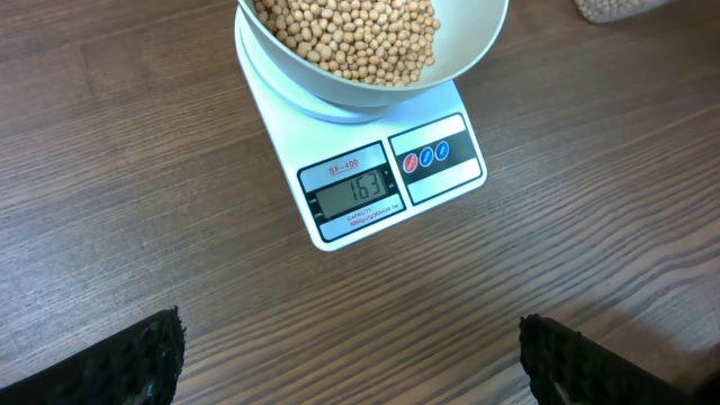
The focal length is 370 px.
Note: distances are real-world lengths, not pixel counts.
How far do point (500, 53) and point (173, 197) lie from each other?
302 mm

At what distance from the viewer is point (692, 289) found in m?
0.343

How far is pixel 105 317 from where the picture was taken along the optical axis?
232 millimetres

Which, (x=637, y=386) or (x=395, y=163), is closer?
(x=637, y=386)

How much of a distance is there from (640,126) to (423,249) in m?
0.265

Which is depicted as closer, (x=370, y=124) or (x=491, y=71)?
(x=370, y=124)

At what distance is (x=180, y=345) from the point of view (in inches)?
3.76

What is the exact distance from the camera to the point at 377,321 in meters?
0.271

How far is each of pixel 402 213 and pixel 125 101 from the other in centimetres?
21.2

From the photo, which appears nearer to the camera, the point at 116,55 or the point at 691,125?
the point at 116,55

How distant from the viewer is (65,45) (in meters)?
0.251

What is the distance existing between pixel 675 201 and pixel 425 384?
306mm

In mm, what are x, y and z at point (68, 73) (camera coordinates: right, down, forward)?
(-202, -89, 249)

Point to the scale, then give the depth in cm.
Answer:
(371, 185), 26.7 cm

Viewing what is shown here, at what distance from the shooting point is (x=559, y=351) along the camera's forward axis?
0.271 ft

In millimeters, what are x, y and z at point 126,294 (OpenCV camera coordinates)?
(-153, 59, 236)

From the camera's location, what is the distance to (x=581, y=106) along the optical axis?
34.6 cm

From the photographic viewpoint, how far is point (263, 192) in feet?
0.874
